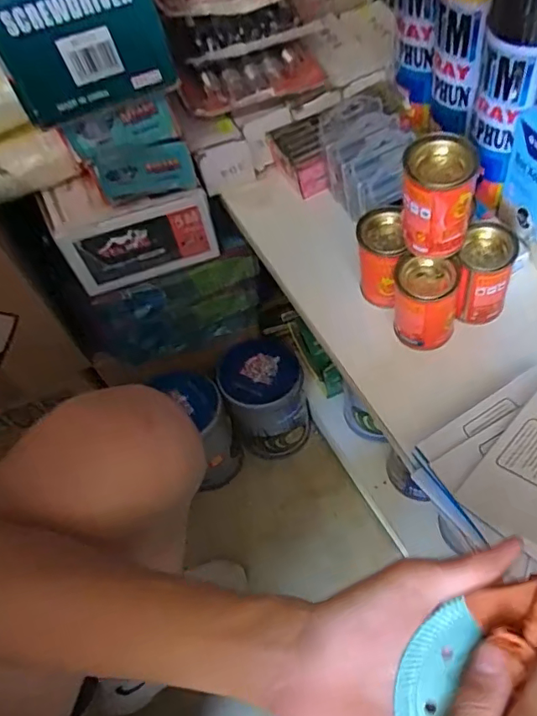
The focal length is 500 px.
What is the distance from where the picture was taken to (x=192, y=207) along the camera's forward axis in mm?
600

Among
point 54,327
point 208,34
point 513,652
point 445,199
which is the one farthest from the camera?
point 54,327

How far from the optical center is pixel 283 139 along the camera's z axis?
2.011 ft

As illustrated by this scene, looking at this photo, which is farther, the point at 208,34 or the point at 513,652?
the point at 208,34

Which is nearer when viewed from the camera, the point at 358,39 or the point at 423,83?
the point at 423,83

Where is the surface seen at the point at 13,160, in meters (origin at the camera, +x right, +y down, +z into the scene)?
(-0.220, -0.161, 0.598)

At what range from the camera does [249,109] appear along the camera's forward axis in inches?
23.56

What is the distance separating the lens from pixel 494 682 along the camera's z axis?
0.17 meters

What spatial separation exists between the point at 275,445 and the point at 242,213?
332 mm

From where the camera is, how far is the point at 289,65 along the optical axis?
60.1 centimetres

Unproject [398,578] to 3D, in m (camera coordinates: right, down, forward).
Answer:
(0.060, 0.104, 0.210)

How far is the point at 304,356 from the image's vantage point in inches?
31.59

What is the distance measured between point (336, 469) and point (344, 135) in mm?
448

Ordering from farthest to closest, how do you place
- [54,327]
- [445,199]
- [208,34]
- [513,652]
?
[54,327]
[208,34]
[445,199]
[513,652]

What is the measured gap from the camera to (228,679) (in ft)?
0.73

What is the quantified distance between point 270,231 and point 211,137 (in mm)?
100

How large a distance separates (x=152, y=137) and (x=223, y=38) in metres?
0.12

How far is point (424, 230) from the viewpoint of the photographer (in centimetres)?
41.9

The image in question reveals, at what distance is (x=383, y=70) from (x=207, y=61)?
18.7 cm

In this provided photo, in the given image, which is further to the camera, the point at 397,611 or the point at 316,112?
the point at 316,112

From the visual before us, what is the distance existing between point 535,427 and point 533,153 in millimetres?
239

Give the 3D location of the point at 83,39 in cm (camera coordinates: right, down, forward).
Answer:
(-12.2, -21.5, 48.8)

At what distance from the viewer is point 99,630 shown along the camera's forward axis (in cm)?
24.7
